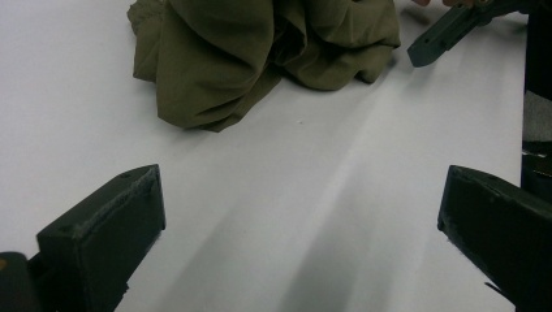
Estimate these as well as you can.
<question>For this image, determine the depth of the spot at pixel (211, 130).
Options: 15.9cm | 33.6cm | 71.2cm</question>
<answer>15.9cm</answer>
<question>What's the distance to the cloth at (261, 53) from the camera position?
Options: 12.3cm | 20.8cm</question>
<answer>12.3cm</answer>
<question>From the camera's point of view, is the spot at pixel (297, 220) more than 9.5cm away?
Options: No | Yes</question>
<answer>Yes</answer>
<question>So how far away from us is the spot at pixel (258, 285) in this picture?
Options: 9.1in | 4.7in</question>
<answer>4.7in</answer>
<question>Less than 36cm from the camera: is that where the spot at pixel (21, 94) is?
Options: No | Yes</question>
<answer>Yes</answer>
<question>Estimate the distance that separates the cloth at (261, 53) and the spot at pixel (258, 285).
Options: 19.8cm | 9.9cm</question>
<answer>9.9cm</answer>
